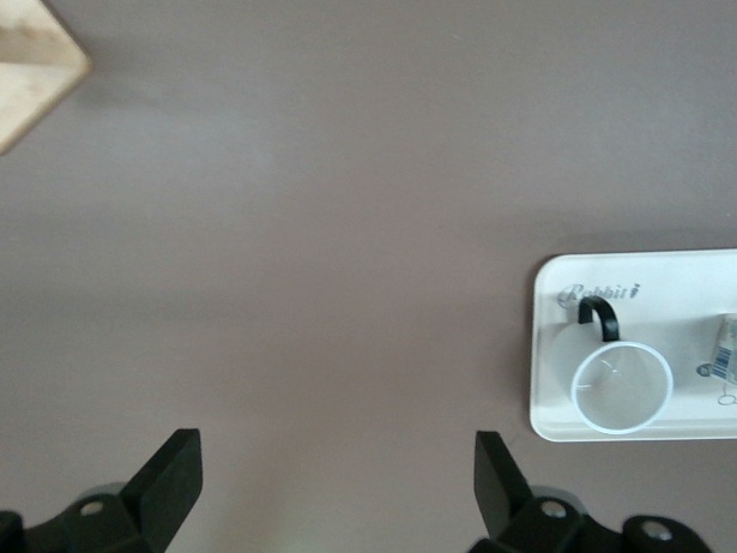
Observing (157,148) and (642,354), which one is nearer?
(642,354)

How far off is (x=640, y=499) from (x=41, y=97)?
0.819 metres

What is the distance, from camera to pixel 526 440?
55.1 centimetres

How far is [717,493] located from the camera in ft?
1.824

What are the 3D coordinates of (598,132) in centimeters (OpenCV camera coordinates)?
(23.6, -14.7, 47.5)

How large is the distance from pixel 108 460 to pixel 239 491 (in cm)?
16.9

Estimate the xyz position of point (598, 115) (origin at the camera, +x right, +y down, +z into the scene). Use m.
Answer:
(0.234, -0.163, 0.471)

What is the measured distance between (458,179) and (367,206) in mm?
100

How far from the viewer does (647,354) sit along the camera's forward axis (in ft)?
1.470

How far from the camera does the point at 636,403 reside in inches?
18.67

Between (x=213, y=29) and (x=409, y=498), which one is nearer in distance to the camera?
(x=213, y=29)

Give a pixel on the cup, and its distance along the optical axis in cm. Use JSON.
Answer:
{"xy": [623, 389], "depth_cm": 50.5}

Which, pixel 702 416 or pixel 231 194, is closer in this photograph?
pixel 231 194

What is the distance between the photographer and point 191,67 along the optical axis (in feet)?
1.562

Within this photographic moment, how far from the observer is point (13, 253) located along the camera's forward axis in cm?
52.5

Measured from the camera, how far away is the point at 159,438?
22.34 inches

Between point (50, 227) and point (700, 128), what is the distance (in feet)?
2.306

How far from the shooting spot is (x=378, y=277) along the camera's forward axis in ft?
1.690
